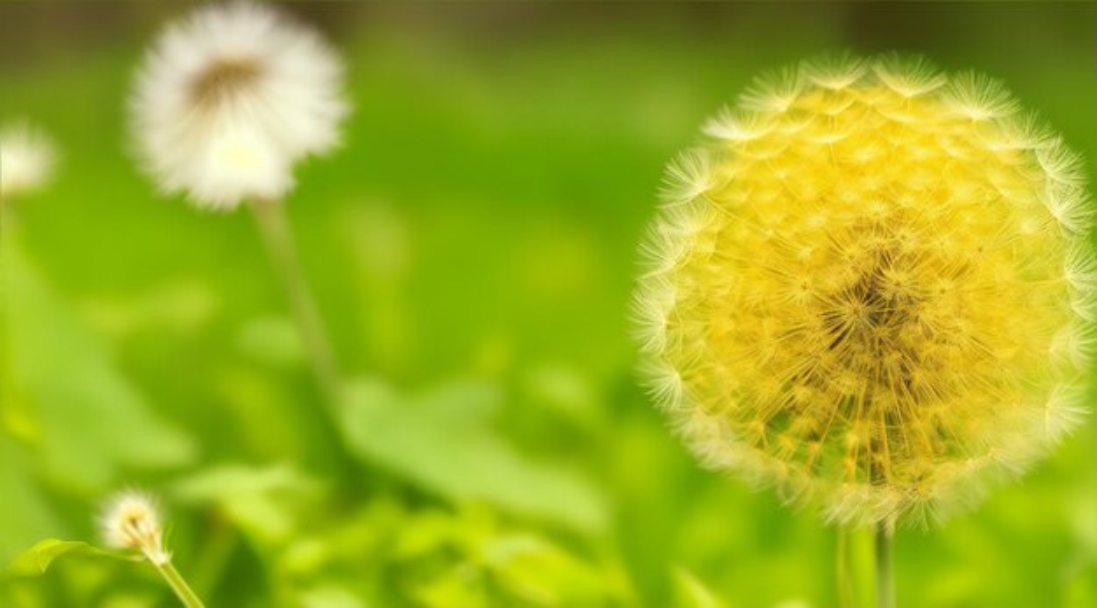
[request] How much is the width of the small dandelion bud @ (134, 526), in inches? Number only.
[reply] 0.3
[request] Sanity check: how long is the fluffy seed head center @ (225, 81) really, in inches? Number only.
[reply] 0.6
[request] The small dandelion bud @ (134, 526) or the green leaf @ (463, 451): which one is nearer the camera?
[reply] small dandelion bud
[request] how wide the thin green stalk @ (300, 298) is, in inches? Number only.
[reply] 0.2
[request] At what distance from the camera does the thin green stalk @ (300, 298) appear, in inches? Number only.
[reply] 18.1
[request] Tell me how wide the green leaf @ (463, 451) is. Answer in inches. Number only.
[reply] 0.9
